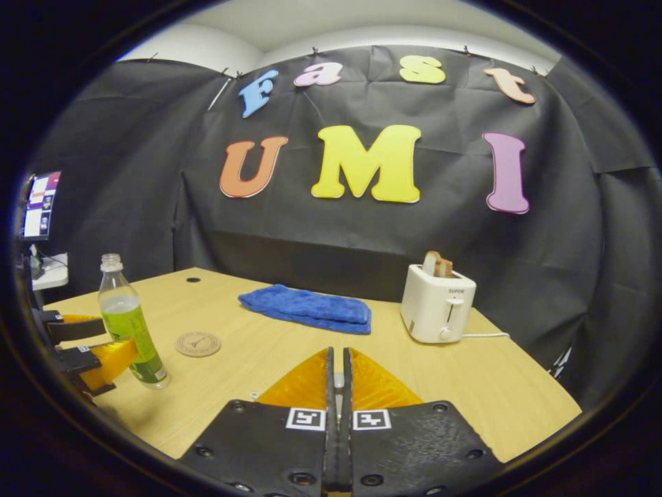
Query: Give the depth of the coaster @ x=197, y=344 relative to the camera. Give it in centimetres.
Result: 33.4 cm
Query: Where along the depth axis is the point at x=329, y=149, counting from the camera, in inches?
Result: 27.3 in
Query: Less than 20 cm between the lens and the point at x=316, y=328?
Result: Nope
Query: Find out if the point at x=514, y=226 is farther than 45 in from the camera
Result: Nope
